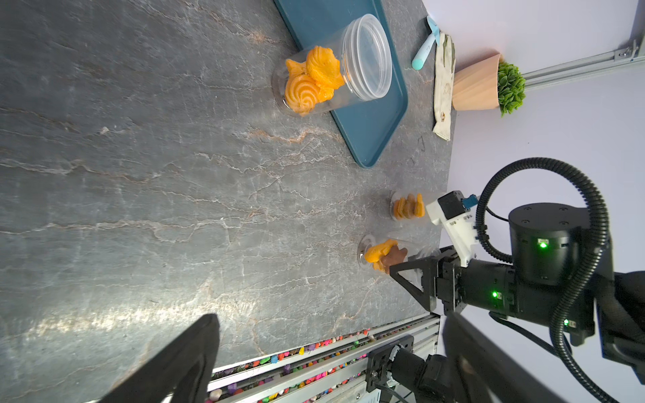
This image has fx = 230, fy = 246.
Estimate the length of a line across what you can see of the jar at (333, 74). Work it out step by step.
True size ≈ 13.6 cm
Opposite edges: (277, 103), (389, 47)
Apparent size = √((389 − 277)² + (103 − 47)²) = 125 px
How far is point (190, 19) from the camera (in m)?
0.20
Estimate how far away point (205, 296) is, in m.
0.23
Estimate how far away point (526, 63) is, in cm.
65.2
